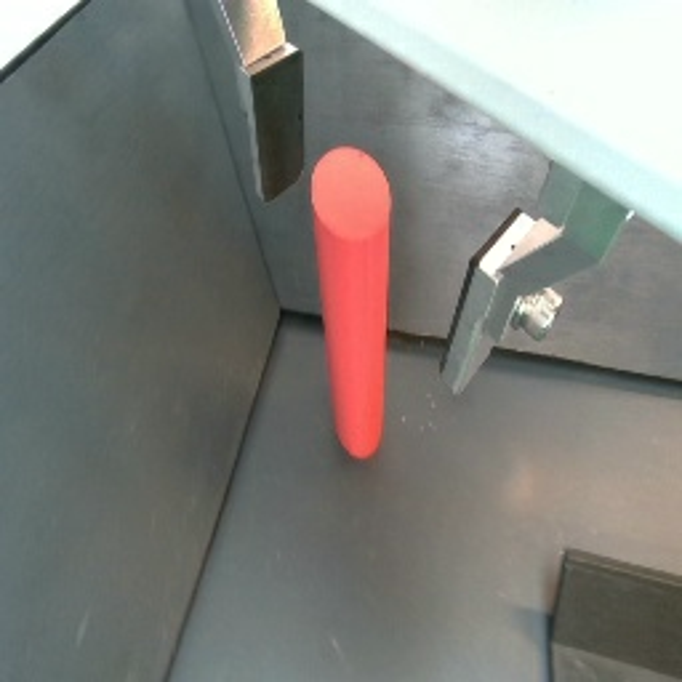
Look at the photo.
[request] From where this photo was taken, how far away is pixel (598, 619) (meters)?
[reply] 0.221
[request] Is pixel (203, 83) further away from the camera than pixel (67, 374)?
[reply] Yes
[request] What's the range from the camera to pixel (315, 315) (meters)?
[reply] 0.360
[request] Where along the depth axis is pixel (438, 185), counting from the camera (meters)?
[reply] 0.318
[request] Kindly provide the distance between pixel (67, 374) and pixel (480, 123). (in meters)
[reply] 0.301
